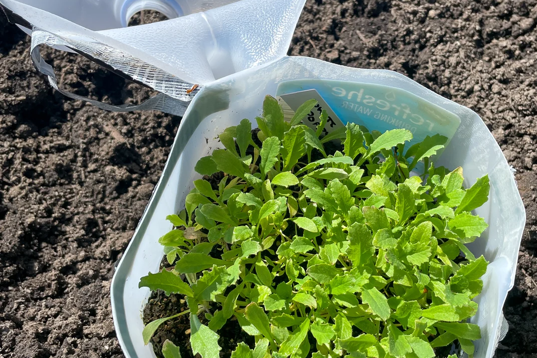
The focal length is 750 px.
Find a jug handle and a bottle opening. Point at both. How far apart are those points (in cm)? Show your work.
Jug handle: at (50, 74), depth ≈ 32.6 cm
Bottle opening: at (148, 8), depth ≈ 41.3 cm
Offset in the image plane ≈ 5.6 cm
Depth offset = 41.3 - 32.6 = 8.7 cm
Distance = √(offset in the image plane² + depth offset²) = √(5.6² + 8.7²) = 10.3 cm
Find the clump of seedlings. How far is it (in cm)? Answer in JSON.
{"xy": [320, 292], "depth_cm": 27.9}
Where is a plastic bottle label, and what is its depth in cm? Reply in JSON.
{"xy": [370, 107], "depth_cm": 30.2}
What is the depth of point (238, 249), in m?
0.294
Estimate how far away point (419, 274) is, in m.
0.276
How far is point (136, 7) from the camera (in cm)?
40.9
